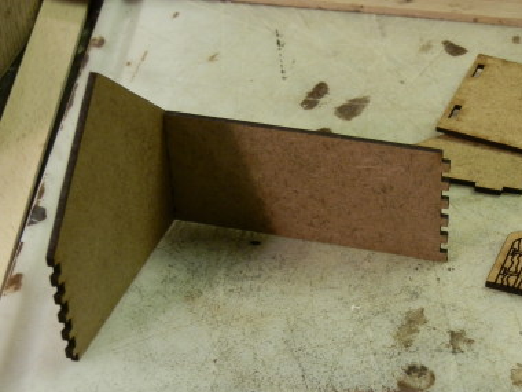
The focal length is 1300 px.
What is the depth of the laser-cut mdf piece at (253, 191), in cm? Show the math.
Edges: (55, 216), (447, 216)
Physical span ≈ 13.9 cm
Span in pixels = 447 - 55 = 392 px
Depth = focal length × physical span / span in pixels = 1300 × 13.9 / 392 = 46.1 cm
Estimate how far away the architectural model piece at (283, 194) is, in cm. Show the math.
Edges: (55, 216), (448, 216)
Physical span ≈ 13.9 cm
Span in pixels = 448 - 55 = 393 px
Depth = focal length × physical span / span in pixels = 1300 × 13.9 / 393 = 46.0 cm
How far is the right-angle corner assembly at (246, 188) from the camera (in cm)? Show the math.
Edges: (55, 216), (448, 216)
Physical span ≈ 13.9 cm
Span in pixels = 448 - 55 = 393 px
Depth = focal length × physical span / span in pixels = 1300 × 13.9 / 393 = 46.0 cm
